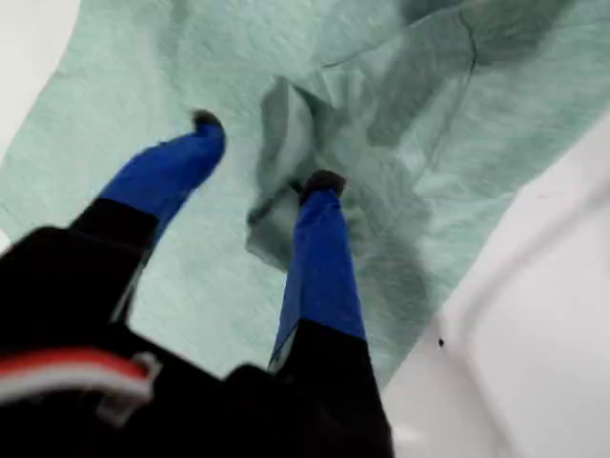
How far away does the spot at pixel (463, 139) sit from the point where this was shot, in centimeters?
16.9 centimeters, roughly.
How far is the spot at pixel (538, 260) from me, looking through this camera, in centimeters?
The spot at pixel (538, 260) sits about 19.3 centimeters away.
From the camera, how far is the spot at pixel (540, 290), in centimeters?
Close to 19.6 centimeters.
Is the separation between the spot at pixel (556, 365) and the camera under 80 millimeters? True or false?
False
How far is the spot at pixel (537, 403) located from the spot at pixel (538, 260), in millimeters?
Roughly 69 millimeters in a straight line.
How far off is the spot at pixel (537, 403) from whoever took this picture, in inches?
I'd say 8.3 inches.
